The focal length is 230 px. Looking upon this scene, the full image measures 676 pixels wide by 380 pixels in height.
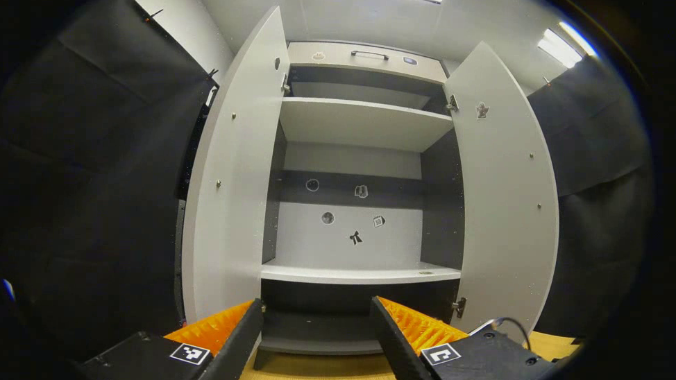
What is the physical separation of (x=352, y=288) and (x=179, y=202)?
880mm

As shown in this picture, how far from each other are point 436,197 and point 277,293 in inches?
23.38

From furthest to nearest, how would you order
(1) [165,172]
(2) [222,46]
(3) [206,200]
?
(2) [222,46], (1) [165,172], (3) [206,200]

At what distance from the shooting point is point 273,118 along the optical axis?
430 millimetres

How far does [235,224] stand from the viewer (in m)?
0.270

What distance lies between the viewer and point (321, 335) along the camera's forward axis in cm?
43.6

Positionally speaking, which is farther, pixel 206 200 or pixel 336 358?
pixel 336 358

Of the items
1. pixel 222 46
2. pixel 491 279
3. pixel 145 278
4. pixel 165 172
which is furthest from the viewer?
pixel 222 46

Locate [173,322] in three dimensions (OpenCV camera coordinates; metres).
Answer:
(-0.744, 0.688, 0.628)

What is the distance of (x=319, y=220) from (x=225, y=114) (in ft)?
1.712

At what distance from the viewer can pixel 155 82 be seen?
0.594 metres

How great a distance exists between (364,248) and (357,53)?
27.10 inches

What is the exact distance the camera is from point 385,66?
1.753ft

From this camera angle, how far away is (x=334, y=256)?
66.9cm

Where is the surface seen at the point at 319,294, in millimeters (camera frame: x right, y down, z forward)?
(-52, 368, 618)

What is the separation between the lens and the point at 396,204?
0.710 metres

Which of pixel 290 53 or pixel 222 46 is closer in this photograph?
pixel 290 53

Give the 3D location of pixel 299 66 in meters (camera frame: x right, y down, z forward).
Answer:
(-0.098, -0.401, 0.532)

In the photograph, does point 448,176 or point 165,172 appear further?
point 165,172

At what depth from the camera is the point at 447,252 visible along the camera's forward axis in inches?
20.64

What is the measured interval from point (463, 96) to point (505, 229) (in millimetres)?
361

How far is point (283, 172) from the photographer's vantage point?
0.700 meters

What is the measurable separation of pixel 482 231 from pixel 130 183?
106.7cm
